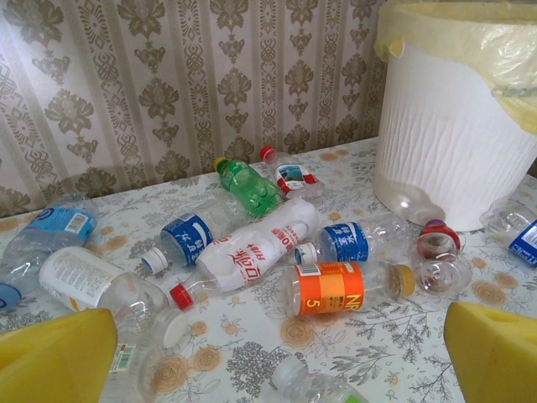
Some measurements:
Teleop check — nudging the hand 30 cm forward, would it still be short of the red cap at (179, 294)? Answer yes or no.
no
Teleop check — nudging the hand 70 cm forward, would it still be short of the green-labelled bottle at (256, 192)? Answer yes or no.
no
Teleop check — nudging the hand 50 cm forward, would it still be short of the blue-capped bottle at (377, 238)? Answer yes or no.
no
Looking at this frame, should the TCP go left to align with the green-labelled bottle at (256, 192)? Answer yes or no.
yes
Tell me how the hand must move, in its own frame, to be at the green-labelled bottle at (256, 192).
2.8 cm left, 14.6 cm down, 41.5 cm forward
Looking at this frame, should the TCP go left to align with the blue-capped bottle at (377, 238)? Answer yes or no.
no
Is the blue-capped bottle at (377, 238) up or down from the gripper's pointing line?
down
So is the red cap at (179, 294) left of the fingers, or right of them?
left
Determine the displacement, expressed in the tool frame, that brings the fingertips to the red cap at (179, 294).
11.3 cm left, 19.9 cm down, 23.5 cm forward
